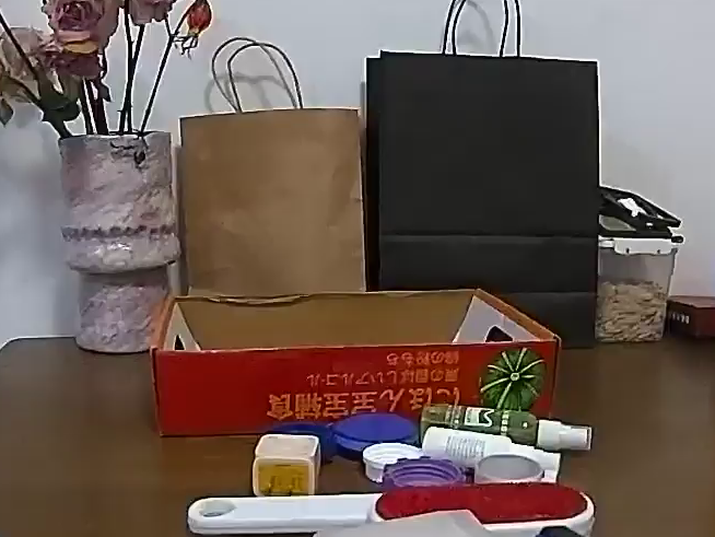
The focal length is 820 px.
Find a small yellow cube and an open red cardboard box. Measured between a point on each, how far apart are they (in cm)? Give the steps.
Small yellow cube: pixel (284, 463), depth ≈ 51.8 cm
Open red cardboard box: pixel (350, 386), depth ≈ 64.2 cm
Offset across the image ≈ 6.8 cm
Depth offset = 64.2 − 51.8 = 12.4 cm
Straight-line distance = √(offset across the image² + depth offset²) = √(6.8² + 12.4²) = 14.1 cm
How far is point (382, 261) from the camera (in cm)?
88.1
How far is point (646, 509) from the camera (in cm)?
49.4
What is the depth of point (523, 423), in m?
0.58
